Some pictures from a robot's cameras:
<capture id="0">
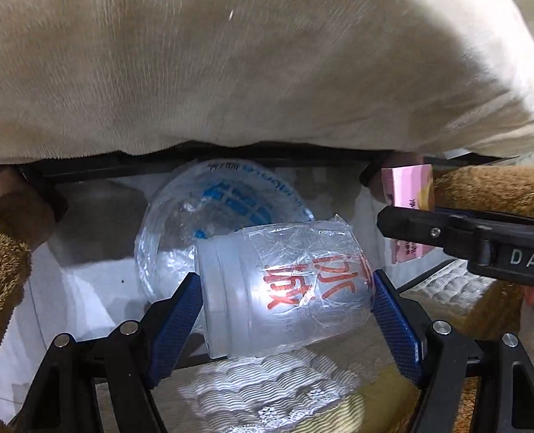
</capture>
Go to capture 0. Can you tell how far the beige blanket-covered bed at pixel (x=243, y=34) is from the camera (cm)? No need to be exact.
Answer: 8
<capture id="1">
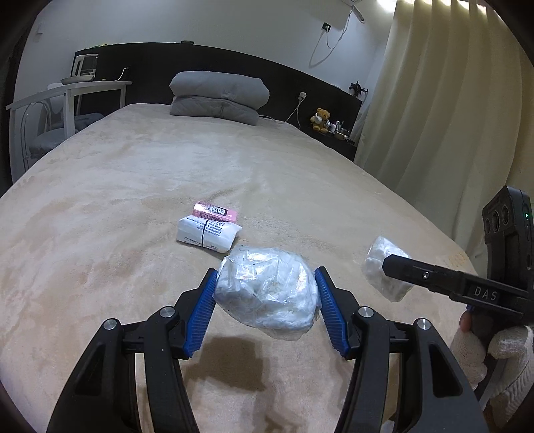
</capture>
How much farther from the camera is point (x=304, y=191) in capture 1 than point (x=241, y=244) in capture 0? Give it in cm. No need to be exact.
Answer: 39
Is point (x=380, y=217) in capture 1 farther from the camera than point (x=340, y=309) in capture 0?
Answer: yes
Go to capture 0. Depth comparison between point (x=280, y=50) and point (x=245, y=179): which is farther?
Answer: point (x=245, y=179)
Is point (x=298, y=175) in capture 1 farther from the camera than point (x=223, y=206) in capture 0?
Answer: yes
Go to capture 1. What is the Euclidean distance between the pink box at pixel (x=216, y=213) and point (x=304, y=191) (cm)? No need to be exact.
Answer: 27
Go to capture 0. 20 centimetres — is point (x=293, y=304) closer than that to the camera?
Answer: yes
